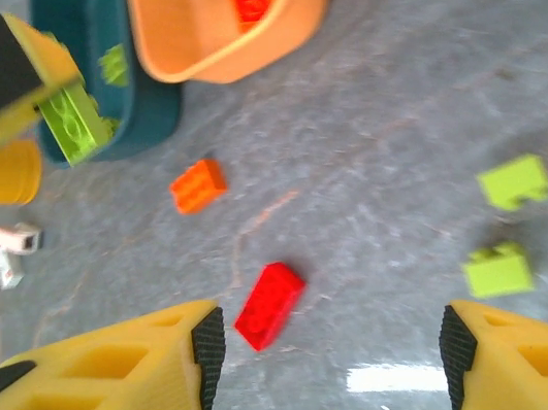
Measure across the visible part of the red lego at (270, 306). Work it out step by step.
True size ≈ 3.6 cm
Edge pixels: (249, 294), (288, 317)
Apparent size = √((288 - 249)² + (317 - 294)²) = 45 px
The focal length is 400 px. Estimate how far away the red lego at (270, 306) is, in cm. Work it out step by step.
Depth = focal length × true size / apparent size = 400 × 3.6 / 45 = 32.0 cm
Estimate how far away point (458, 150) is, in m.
0.26
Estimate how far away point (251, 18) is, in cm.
31.3
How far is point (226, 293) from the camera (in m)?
0.36
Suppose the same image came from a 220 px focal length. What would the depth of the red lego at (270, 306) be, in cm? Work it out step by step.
Depth = focal length × true size / apparent size = 220 × 3.6 / 45 = 17.6 cm
